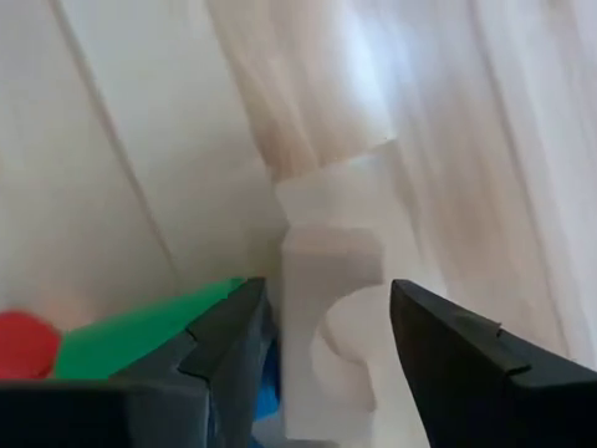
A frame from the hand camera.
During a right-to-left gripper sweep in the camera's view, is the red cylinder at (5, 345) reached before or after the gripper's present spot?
after
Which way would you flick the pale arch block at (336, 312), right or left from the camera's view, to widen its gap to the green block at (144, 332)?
right
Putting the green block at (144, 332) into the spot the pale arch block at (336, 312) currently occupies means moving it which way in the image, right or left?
right
